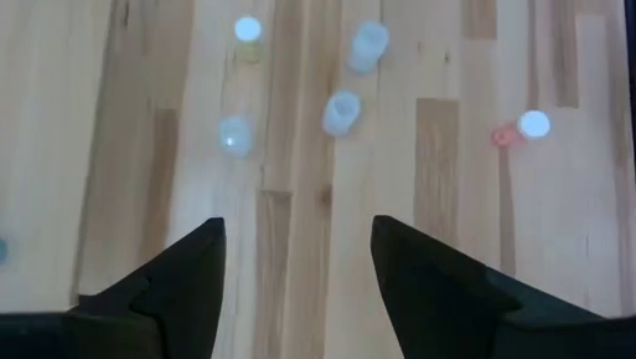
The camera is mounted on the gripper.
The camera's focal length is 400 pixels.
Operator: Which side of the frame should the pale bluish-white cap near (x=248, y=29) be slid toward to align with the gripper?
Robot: right
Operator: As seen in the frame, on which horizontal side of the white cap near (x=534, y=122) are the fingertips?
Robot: left
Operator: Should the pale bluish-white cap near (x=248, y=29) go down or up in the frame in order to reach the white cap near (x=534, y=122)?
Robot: down
